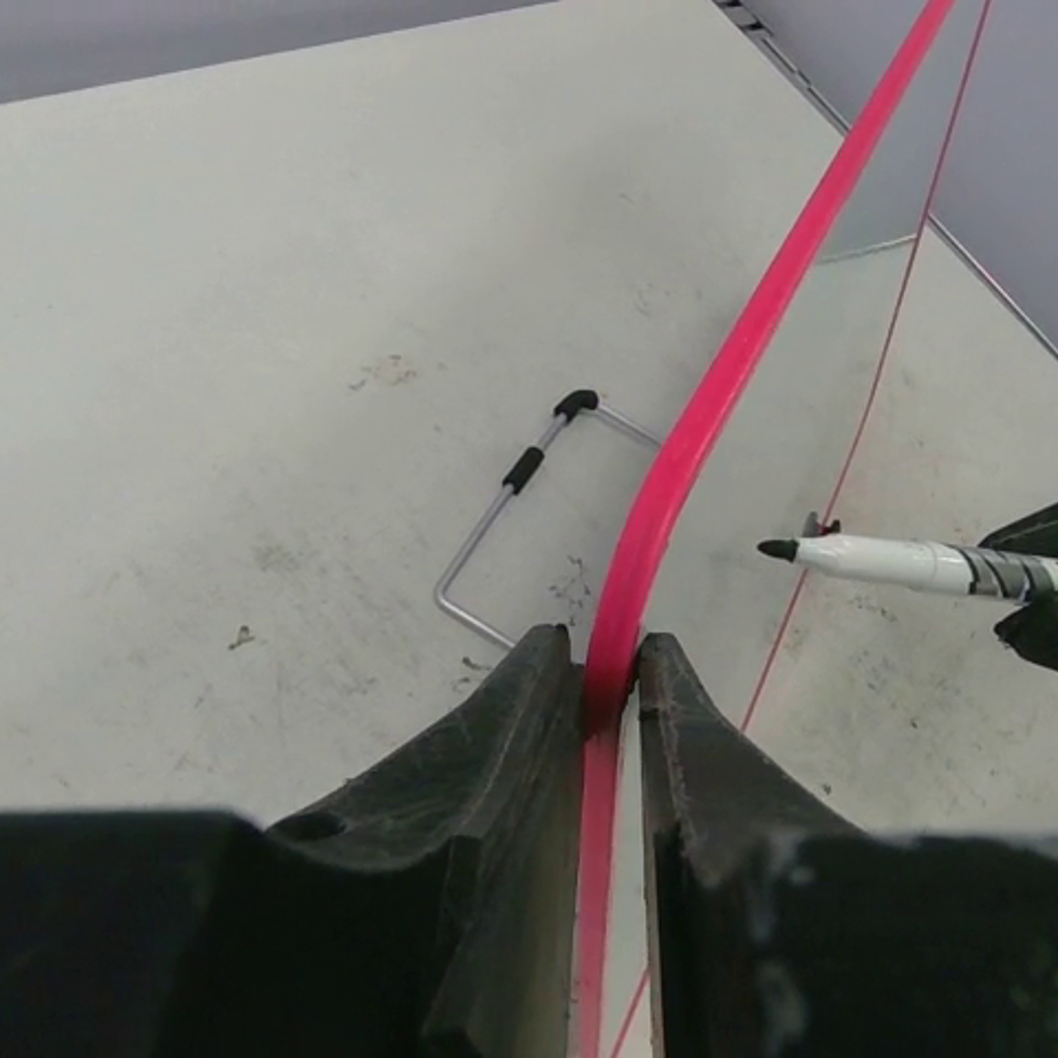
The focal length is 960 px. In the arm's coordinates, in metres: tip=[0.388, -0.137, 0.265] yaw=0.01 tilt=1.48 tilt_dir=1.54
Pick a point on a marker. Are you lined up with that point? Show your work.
Marker: pixel (913, 563)
Spot straight below the gripper: (304, 934)
Offset right in the picture ≈ 0.055 m
Offset up in the picture ≈ 0.024 m
Picture right, in the arm's axes = (cos(yaw), sin(yaw)) = (cos(0.01), sin(0.01)) = (1.000, 0.010)
Picture up, in the arm's axes = (-sin(yaw), cos(yaw)) = (-0.010, 1.000)
Move = offset right × picture right + offset up × picture up = 0.055 × (1.000, 0.010) + 0.024 × (-0.010, 1.000) = (0.055, 0.025) m
Target = tip + move = (0.388, -0.137) + (0.055, 0.025) = (0.443, -0.112) m
Distance to move = √(0.055² + 0.025²) = 0.060 m
Lined up (within 0.02 m)? 0.060 ≥ 0.02, so no
